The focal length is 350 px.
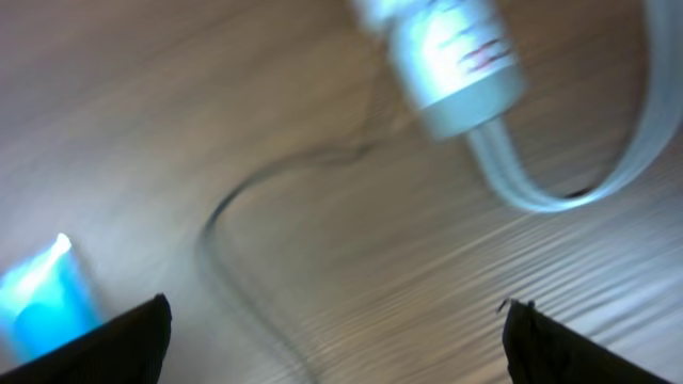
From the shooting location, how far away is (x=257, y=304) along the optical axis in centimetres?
30.7

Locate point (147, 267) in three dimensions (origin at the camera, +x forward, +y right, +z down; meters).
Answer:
(0.307, -0.170, 0.068)

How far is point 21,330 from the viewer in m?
0.30

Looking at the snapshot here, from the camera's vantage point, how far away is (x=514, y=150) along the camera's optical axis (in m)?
0.30

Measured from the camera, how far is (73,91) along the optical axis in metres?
0.30

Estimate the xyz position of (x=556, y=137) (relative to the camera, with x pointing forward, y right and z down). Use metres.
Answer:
(0.302, 0.192, -0.048)

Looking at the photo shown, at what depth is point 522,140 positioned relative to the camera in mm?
303

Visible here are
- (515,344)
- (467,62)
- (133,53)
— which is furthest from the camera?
(133,53)

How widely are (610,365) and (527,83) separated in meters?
0.29

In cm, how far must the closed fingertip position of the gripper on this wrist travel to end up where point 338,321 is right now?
22.8

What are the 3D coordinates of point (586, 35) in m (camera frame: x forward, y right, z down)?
(0.300, 0.217, -0.136)

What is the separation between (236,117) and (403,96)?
148 millimetres

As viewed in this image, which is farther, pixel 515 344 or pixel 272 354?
pixel 272 354

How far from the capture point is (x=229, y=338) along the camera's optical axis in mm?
308

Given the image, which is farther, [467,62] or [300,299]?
[300,299]

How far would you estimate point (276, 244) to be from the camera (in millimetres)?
306

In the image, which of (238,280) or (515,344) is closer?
(515,344)

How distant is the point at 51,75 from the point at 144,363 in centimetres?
33.3

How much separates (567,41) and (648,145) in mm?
117

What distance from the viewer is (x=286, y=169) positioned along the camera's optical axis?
0.30 m

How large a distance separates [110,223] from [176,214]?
6.0 centimetres

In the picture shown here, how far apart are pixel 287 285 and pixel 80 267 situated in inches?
7.33

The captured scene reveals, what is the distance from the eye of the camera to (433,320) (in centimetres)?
30.7

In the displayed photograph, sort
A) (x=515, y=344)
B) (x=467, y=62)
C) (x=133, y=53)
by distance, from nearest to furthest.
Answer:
(x=515, y=344), (x=467, y=62), (x=133, y=53)

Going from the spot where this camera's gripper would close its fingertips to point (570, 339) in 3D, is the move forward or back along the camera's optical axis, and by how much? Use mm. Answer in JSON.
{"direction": "back", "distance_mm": 24}

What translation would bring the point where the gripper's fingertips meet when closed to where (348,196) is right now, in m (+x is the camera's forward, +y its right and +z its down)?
(0.210, 0.009, -0.030)

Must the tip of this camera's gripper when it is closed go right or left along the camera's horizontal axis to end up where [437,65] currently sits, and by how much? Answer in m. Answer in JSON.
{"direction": "right", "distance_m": 0.080}
